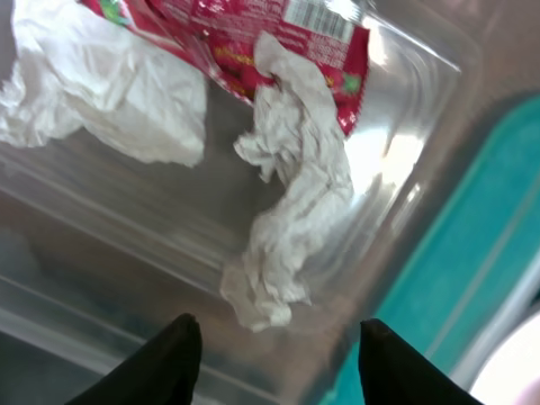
Question: The spot at column 27, row 249 is how far from the camera (centimetres)? Leave out the unit.
Answer: 21.5

Question: Between the spot at column 35, row 350 and the spot at column 54, row 145, what's the distance (centimetres)? Leave out the unit.
Answer: 12.6

Question: distance from the spot at column 538, row 375 to the spot at column 7, row 212 (centimetres)? Leave out the unit.
Answer: 33.9

Question: In three-dimensional space, how far apart are the spot at column 27, row 249 and the spot at column 20, row 186 (centimetres)? Leave out the unit.
Answer: 3.7

Question: Find the depth of the spot at column 70, row 230. [centimetres] Leave out the unit.
Answer: 21.3

Question: How far is the spot at column 54, row 145 from where the picture was taken (centimetres)? Leave out the unit.
Answer: 20.4

